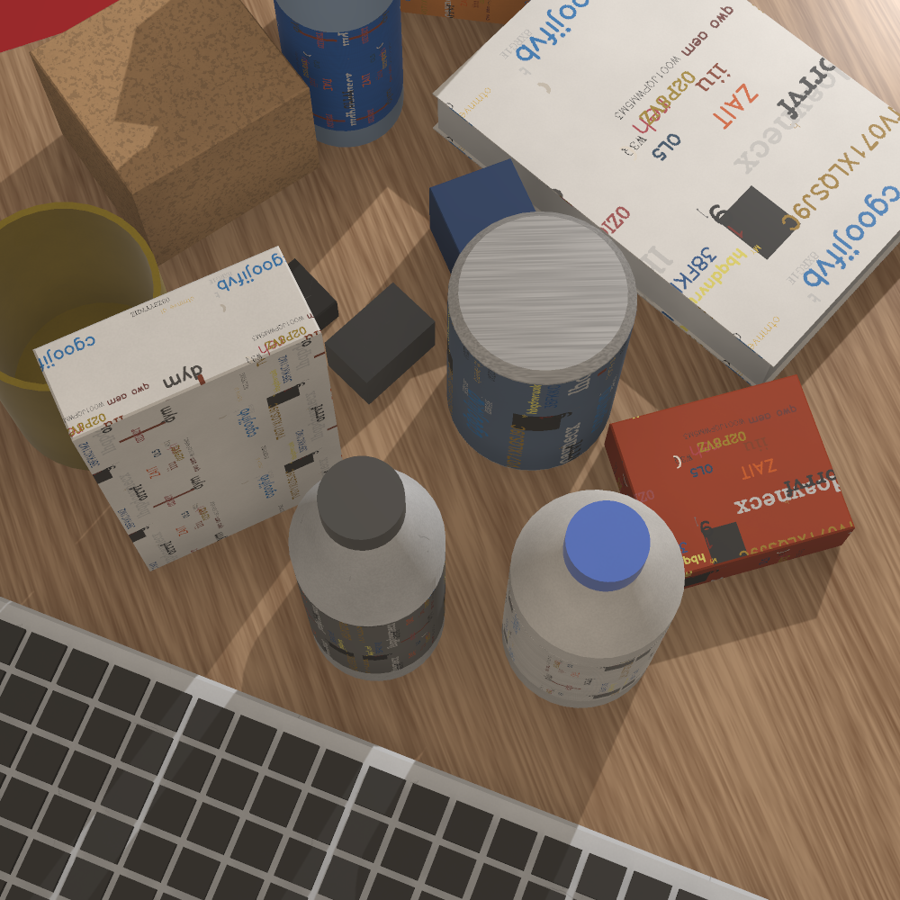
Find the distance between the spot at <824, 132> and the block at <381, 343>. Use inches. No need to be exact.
9

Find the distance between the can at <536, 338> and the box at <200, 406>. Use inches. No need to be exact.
5

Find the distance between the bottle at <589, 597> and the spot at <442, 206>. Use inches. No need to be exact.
9

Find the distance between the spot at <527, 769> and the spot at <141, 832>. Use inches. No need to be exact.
6

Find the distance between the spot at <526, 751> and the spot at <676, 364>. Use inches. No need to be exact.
7

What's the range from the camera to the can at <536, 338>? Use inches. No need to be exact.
26

